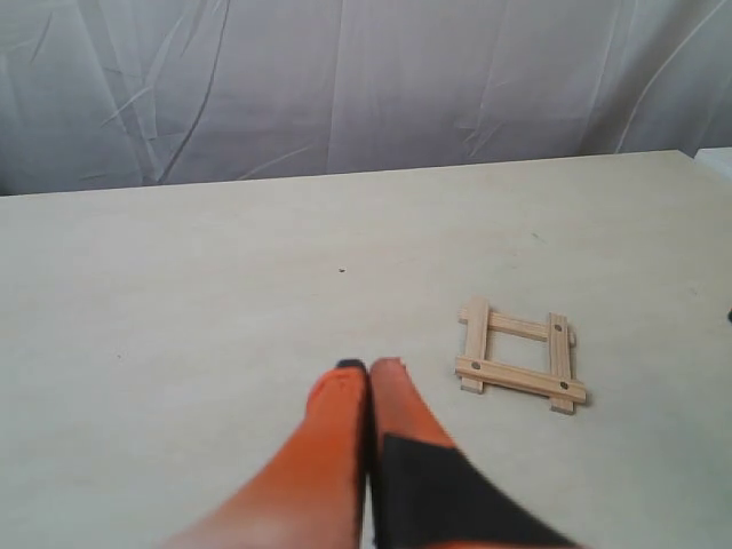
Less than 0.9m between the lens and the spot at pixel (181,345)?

Yes.

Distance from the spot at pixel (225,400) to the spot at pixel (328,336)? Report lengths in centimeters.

Around 10.9cm.

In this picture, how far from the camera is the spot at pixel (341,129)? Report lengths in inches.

Around 33.9in.

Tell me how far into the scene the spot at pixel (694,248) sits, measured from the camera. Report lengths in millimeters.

Around 738mm.

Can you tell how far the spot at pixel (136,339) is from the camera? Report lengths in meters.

Around 0.470m.

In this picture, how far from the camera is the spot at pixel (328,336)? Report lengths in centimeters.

Around 50.3cm.

